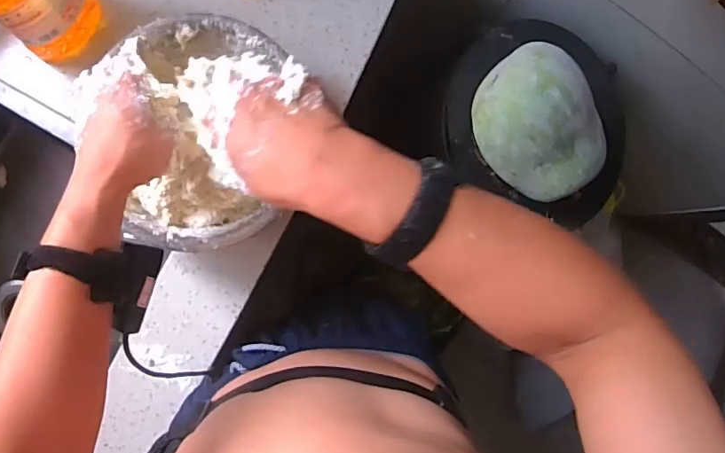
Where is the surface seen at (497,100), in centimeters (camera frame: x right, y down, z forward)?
(15.3, -13.1, 57.7)

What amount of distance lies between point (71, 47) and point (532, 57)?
0.538 m

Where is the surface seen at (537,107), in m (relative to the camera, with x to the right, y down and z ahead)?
(0.193, -0.118, 0.557)

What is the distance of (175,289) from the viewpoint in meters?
0.582

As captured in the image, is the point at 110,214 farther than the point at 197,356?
No

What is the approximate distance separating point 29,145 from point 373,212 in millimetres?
678

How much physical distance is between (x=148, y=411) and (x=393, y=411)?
12.76 inches

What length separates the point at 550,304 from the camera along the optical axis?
0.977 feet

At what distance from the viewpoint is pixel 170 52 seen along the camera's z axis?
517mm

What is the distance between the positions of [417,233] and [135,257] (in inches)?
7.81

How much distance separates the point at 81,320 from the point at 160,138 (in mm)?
149

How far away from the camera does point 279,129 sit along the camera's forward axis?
0.324 meters

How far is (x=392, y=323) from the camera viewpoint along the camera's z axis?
2.030ft

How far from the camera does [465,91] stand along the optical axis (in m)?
0.672

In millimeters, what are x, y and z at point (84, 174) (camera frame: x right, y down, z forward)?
(-187, -32, 334)

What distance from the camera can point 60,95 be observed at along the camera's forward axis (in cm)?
56.4

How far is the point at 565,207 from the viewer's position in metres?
0.718

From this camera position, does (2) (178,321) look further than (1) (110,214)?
Yes

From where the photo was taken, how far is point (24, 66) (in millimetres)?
556

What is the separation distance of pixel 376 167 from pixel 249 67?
0.130 metres
